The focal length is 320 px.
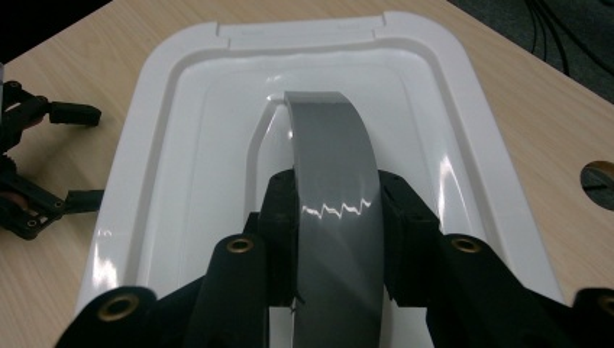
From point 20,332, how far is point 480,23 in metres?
0.549

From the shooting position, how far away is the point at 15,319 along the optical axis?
0.264 meters

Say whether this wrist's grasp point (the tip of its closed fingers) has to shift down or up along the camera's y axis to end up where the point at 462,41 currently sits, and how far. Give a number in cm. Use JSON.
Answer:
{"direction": "up", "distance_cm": 15.9}

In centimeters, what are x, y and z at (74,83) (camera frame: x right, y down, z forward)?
(-26.2, -10.2, 35.3)

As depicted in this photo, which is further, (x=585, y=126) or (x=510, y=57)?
(x=510, y=57)

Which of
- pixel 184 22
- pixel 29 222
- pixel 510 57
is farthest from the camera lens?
pixel 184 22

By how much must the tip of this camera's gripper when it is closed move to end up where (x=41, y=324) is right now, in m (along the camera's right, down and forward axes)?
(-0.231, 0.119, 0.150)

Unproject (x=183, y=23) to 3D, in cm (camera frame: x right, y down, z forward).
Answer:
(-15.0, -18.2, 38.1)

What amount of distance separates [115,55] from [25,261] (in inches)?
9.25

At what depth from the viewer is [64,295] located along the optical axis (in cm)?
27.0

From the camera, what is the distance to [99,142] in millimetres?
324

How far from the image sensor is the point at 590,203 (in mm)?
287

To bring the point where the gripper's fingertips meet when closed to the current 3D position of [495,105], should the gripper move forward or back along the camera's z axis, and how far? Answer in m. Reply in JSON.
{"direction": "forward", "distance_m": 0.215}

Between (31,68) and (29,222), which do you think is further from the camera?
(31,68)

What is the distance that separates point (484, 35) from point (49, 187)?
49.4 centimetres

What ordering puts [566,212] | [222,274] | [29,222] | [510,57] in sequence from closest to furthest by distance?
1. [222,274]
2. [29,222]
3. [566,212]
4. [510,57]

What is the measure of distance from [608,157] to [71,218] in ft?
1.698

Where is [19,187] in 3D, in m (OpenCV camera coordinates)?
(-0.222, 0.011, 0.242)

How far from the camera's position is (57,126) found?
1.092 ft

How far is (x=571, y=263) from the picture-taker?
26.8 centimetres

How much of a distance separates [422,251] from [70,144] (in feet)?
1.225

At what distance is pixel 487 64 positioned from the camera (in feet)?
1.136

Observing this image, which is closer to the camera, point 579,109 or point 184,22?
point 579,109

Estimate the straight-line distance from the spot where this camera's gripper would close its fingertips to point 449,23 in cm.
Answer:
35.5

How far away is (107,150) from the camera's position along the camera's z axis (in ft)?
1.052

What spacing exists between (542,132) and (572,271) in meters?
0.134

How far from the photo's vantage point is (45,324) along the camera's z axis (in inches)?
10.30
